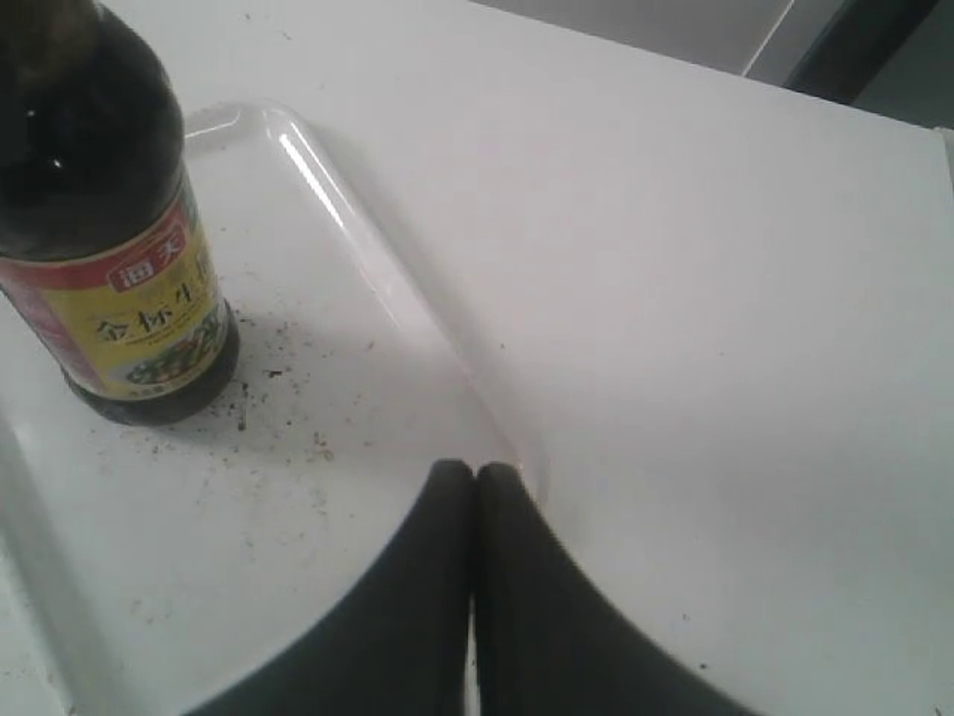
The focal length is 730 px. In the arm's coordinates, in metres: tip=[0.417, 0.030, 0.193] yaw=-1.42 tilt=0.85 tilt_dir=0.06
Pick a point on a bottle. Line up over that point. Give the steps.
Bottle: pixel (108, 275)
Where the gripper would land: (408, 634)
Error right in the image ≈ -0.093 m
Error up in the image ≈ 0.077 m
Image right, in the arm's axes = (cos(yaw), sin(yaw)) = (cos(-1.42), sin(-1.42)) = (0.150, -0.989)
Image up, in the arm's axes = (-sin(yaw), cos(yaw)) = (0.989, 0.150)
Move = error right × image right + error up × image up = -0.093 × (0.150, -0.989) + 0.077 × (0.989, 0.150) = (0.062, 0.104) m
Goal = tip + move = (0.417, 0.030) + (0.062, 0.104) = (0.479, 0.134) m
Length of the move = √(0.062² + 0.104²) = 0.121 m
Lined up before the move (within 0.02 m)? 0.121 ≥ 0.02, so no
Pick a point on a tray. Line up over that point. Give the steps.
Tray: pixel (176, 552)
Where the gripper would land: (408, 634)
Error right in the image ≈ -0.090 m
Error up in the image ≈ 0.027 m
Image right, in the arm's axes = (cos(yaw), sin(yaw)) = (cos(-1.42), sin(-1.42)) = (0.150, -0.989)
Image up, in the arm's axes = (-sin(yaw), cos(yaw)) = (0.989, 0.150)
Move = error right × image right + error up × image up = -0.090 × (0.150, -0.989) + 0.027 × (0.989, 0.150) = (0.013, 0.093) m
Goal = tip + move = (0.417, 0.030) + (0.013, 0.093) = (0.430, 0.123) m
Length of the move = √(0.013² + 0.093²) = 0.094 m
Lined up before the move (within 0.02 m)? 0.094 ≥ 0.02, so no
